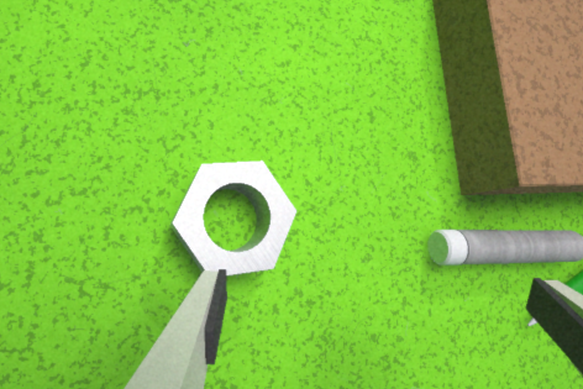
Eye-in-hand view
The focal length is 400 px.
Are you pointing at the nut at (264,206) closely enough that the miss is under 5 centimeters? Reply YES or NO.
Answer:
YES
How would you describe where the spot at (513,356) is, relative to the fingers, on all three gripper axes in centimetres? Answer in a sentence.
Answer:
The end effector reaches the spot at (513,356) with its fingertips after moving 8.5 centimeters to the right, 8.4 centimeters down and 6.5 centimeters forward.
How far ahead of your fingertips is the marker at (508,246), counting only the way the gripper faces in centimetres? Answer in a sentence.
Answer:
Along the gripper's pointing direction, the marker at (508,246) lies ahead of the fingertips by 7.5 centimeters.
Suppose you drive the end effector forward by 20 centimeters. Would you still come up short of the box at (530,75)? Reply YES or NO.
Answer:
NO
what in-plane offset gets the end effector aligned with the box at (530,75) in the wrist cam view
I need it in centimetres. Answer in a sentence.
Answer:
You point straight at the box at (530,75) after moving 8.8 centimeters to the right and 4.1 centimeters up.
